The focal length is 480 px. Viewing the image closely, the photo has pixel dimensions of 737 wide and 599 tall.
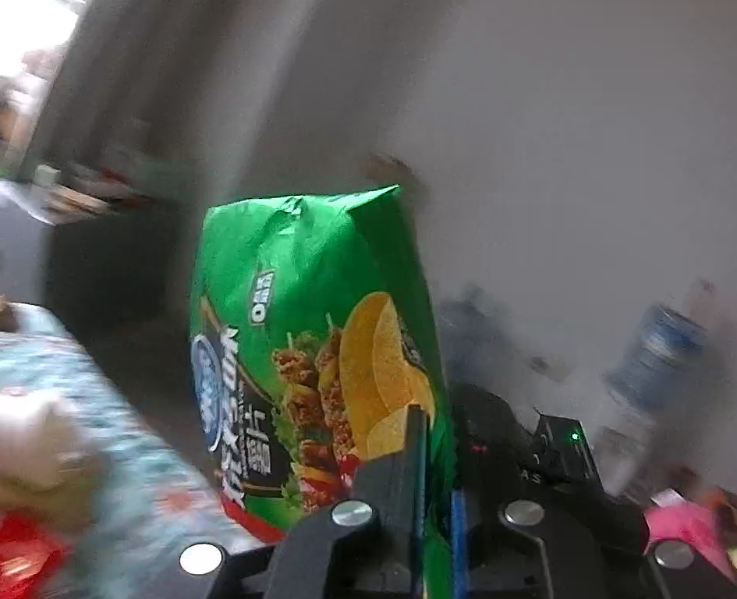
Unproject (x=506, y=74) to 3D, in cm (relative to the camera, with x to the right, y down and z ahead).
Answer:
(54.4, -93.0, 175.8)

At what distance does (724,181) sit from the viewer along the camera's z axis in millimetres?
1496

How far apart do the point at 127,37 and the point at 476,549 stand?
5.230ft

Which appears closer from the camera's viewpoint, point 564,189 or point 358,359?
point 358,359

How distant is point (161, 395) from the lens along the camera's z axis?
123.0 centimetres

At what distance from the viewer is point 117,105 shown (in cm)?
132.9

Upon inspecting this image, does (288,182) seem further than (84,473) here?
Yes

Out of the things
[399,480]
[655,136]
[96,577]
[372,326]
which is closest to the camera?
[399,480]

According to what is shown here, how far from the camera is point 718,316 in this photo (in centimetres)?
158.3

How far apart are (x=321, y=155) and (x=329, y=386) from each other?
6.254 ft

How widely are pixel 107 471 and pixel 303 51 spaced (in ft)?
4.790

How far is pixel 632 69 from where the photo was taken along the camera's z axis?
1.565 m

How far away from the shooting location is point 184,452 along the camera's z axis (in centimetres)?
107.4

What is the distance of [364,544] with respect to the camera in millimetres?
71

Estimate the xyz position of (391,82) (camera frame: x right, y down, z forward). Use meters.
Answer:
(0.081, -0.935, 1.921)

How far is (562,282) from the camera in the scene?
1815 mm

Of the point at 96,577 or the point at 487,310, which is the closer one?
the point at 96,577

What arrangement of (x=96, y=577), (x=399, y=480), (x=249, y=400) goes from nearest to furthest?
(x=399, y=480)
(x=249, y=400)
(x=96, y=577)

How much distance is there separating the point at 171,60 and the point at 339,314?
166.6cm

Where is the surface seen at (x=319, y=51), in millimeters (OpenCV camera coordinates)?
(-192, -863, 1515)

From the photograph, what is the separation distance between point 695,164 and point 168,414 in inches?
80.45

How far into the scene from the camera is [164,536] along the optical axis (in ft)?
1.044

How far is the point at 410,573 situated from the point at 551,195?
1918mm
